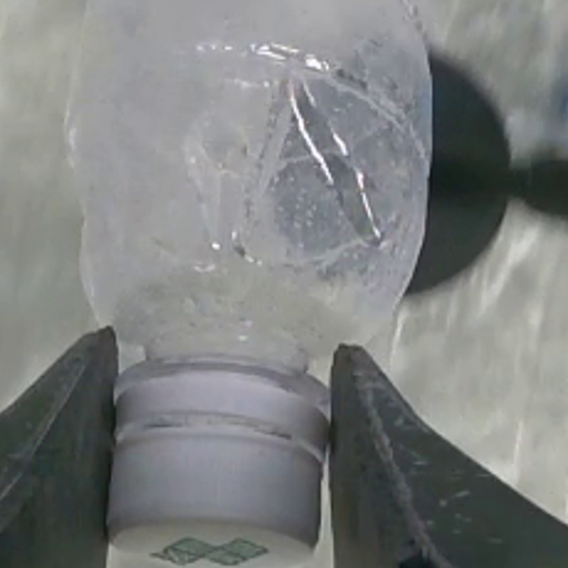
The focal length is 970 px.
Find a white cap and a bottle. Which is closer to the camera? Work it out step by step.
White cap: at (216, 482), depth ≈ 12.5 cm
Bottle: at (250, 107), depth ≈ 14.9 cm
Comparison: 12.5 < 14.9
Answer: white cap
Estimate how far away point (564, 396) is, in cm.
46.4
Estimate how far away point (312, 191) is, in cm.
14.8
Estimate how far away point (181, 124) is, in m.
0.150
